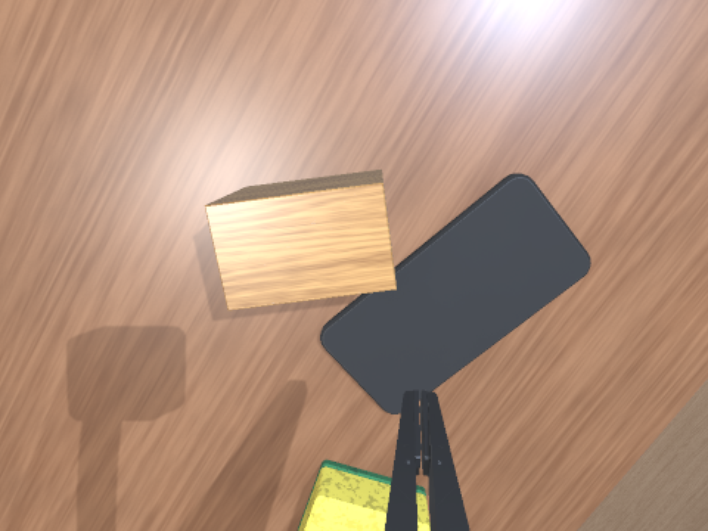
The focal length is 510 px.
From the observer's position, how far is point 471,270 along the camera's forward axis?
270 millimetres

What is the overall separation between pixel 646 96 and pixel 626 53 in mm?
24

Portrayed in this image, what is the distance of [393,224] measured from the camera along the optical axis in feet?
0.898

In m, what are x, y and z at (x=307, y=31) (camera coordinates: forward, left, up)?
(0.251, 0.022, 0.114)

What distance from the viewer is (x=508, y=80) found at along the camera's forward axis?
0.825 feet

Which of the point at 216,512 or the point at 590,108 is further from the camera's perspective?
the point at 216,512

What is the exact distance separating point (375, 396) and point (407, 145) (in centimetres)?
14.1

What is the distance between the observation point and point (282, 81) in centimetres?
25.7

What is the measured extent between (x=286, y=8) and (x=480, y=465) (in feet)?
0.913

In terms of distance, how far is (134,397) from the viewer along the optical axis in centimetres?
30.8

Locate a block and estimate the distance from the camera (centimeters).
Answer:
[303,239], 20.9 centimeters

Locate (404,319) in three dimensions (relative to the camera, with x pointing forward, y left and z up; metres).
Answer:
(0.279, -0.028, -0.030)

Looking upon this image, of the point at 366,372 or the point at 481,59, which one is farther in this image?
the point at 366,372

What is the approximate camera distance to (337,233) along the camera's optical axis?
20.8 cm

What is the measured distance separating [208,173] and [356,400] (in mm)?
152

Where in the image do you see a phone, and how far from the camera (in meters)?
[457,294], 0.274 meters

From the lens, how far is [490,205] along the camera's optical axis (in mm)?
260

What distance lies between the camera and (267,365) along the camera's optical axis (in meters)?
0.299
